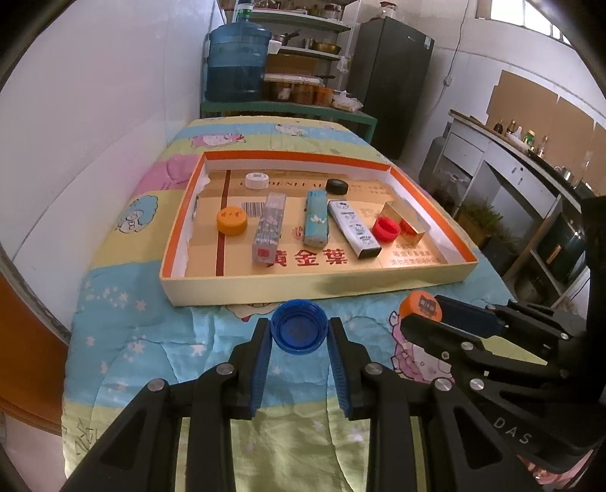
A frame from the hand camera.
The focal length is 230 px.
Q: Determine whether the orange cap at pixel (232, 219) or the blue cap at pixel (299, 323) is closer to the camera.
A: The blue cap.
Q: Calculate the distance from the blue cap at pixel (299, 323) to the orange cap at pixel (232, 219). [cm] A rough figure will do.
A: Approx. 13 cm.
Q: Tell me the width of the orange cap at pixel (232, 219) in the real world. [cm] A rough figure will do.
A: Approx. 3 cm.
